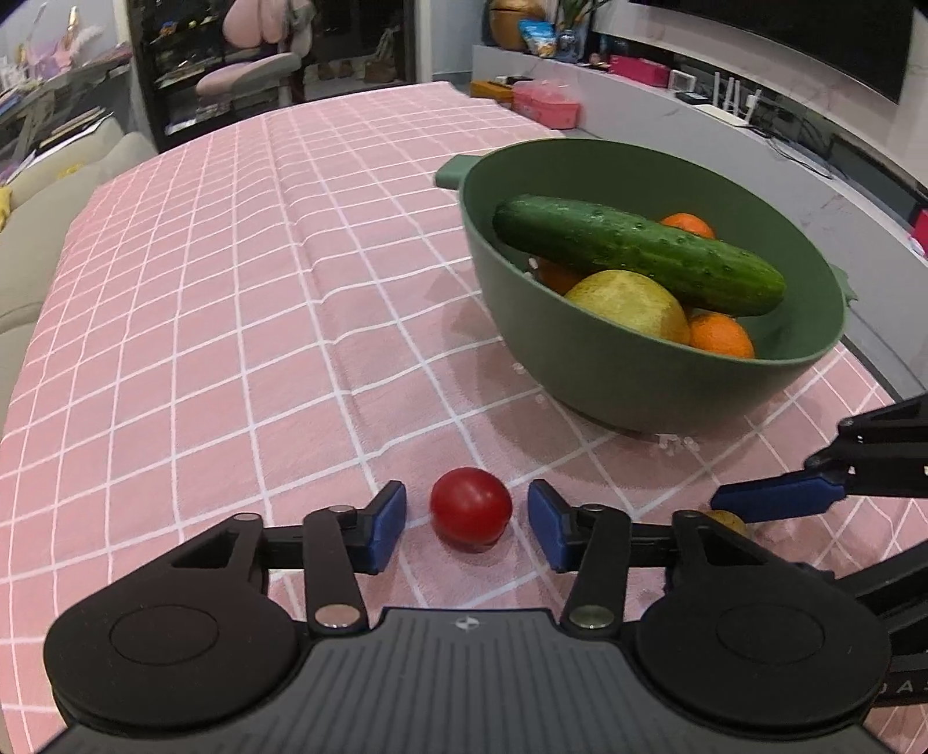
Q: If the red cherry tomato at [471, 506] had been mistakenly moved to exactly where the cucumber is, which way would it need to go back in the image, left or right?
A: left
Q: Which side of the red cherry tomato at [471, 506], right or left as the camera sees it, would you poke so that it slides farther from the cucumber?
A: right
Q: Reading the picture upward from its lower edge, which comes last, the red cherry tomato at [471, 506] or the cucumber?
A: the cucumber
